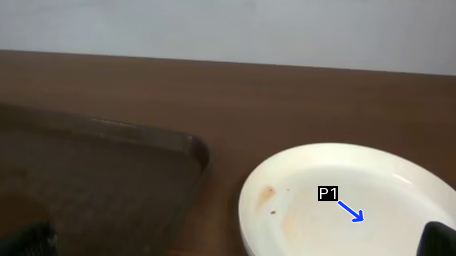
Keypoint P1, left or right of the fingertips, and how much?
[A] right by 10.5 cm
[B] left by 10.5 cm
[A]
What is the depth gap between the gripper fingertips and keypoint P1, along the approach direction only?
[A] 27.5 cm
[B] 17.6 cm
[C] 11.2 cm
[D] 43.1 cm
[B]
